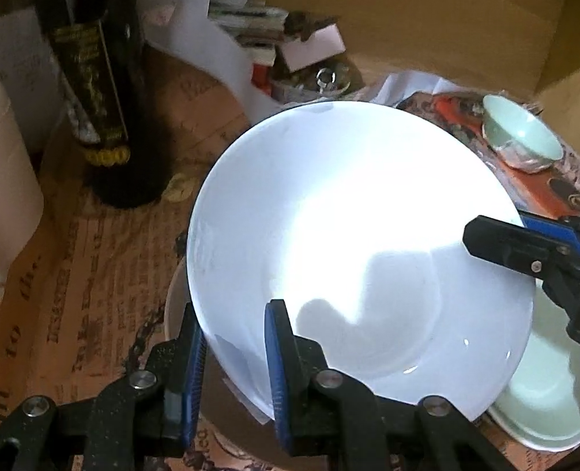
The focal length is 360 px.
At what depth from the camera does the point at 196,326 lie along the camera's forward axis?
0.326 ft

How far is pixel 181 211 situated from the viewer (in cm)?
26.8

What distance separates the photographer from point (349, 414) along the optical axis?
67 millimetres

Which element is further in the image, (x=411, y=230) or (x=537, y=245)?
(x=411, y=230)

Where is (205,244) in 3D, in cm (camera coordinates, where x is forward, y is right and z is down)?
(12.2, -3.0, 0.3)

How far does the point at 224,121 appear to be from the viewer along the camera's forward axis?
0.294 metres

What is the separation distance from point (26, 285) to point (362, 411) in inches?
8.95

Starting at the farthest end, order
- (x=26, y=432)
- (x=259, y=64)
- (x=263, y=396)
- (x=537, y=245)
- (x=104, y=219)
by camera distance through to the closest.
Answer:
(x=259, y=64)
(x=104, y=219)
(x=537, y=245)
(x=263, y=396)
(x=26, y=432)

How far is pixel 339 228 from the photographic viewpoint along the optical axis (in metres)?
0.160

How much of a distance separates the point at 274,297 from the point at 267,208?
0.123 feet

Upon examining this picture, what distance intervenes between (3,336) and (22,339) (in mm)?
16

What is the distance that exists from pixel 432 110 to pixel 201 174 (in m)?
0.362

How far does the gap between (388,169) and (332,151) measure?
0.093ft

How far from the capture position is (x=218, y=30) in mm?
269

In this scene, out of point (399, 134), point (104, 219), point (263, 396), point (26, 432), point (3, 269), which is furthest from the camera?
point (104, 219)

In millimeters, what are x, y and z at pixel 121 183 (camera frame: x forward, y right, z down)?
(257, -133, -41)

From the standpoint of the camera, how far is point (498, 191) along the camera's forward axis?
14.1cm

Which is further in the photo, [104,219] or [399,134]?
[104,219]

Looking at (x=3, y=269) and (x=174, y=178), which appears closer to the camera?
(x=3, y=269)

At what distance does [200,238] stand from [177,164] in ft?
0.679

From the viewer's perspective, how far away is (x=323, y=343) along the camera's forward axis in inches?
5.53

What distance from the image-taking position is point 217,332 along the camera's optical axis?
101mm

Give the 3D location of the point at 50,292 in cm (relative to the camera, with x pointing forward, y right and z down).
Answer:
(21.1, -17.0, 4.4)
